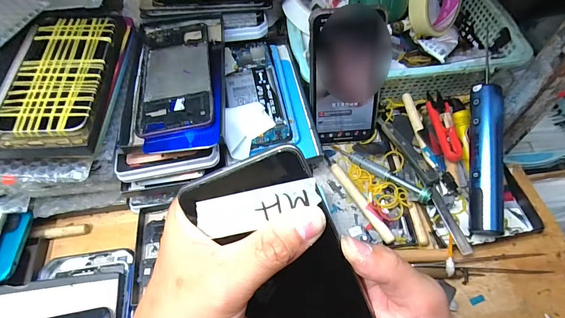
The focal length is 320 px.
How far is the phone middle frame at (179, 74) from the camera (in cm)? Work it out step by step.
Edges: (174, 28), (174, 130)
Actual span parallel to the image plane ≈ 10.7 cm
Span in the image = 130 - 28 = 102 px
Distance from the camera = focal length × actual span / span in the image = 320 × 10.7 / 102 = 33.6 cm
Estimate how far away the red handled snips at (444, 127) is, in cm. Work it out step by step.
Edges: (429, 92), (455, 162)
Actual span parallel to the image plane ≈ 8.7 cm
Span in the image = √((455 - 429)² + (162 - 92)²) = 75 px
Distance from the camera = focal length × actual span / span in the image = 320 × 8.7 / 75 = 37.1 cm
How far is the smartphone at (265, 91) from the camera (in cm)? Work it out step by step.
Edges: (235, 43), (263, 148)
Actual span parallel to the image plane ≈ 12.8 cm
Span in the image = √((263 - 235)² + (148 - 43)²) = 109 px
Distance from the camera = focal length × actual span / span in the image = 320 × 12.8 / 109 = 37.6 cm
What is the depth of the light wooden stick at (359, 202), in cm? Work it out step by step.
Edges: (324, 153), (391, 242)
Actual span parallel to the image plane ≈ 12.1 cm
Span in the image = √((391 - 324)² + (242 - 153)²) = 111 px
Distance from the camera = focal length × actual span / span in the image = 320 × 12.1 / 111 = 34.9 cm
